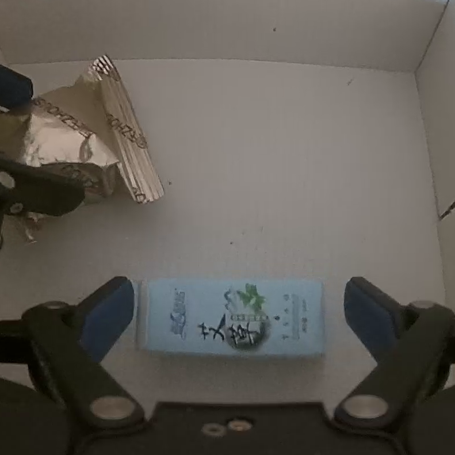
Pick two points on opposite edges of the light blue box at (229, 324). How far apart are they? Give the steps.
Real size ≈ 3.0 cm
Edges: (229, 357), (231, 279)
Apparent size = √((231 - 229)² + (357 - 279)²) = 78 px
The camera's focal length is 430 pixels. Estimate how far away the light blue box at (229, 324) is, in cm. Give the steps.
Depth = focal length × real size / apparent size = 430 × 3.0 / 78 = 16.5 cm
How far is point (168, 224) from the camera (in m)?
0.207
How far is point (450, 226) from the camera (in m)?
0.192
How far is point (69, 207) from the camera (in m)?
0.163
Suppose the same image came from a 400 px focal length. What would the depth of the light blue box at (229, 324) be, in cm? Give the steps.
Depth = focal length × real size / apparent size = 400 × 3.0 / 78 = 15.4 cm
